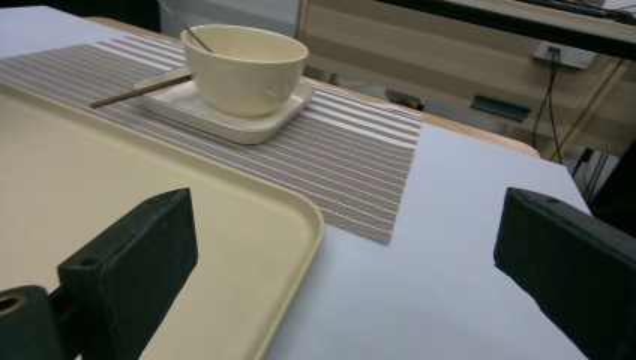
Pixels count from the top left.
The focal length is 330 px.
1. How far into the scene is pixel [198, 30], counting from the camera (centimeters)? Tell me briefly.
Estimated at 32.9 centimeters.
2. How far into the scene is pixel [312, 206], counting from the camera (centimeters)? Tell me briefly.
Estimated at 21.7 centimeters.
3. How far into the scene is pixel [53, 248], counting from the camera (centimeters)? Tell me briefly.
Estimated at 17.2 centimeters.
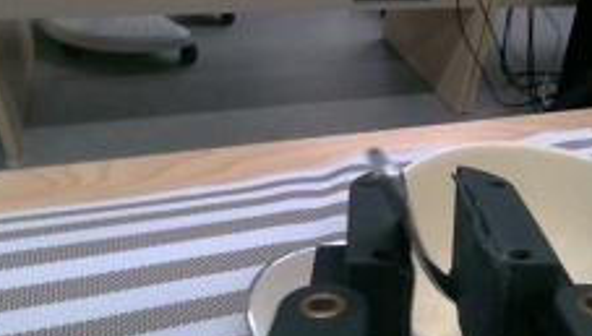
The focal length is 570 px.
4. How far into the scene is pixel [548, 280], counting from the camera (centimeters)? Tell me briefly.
Estimated at 7.2 centimeters.
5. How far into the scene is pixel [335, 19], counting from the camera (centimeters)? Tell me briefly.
Estimated at 216.5 centimeters.
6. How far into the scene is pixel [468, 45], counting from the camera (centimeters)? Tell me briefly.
Estimated at 148.6 centimeters.
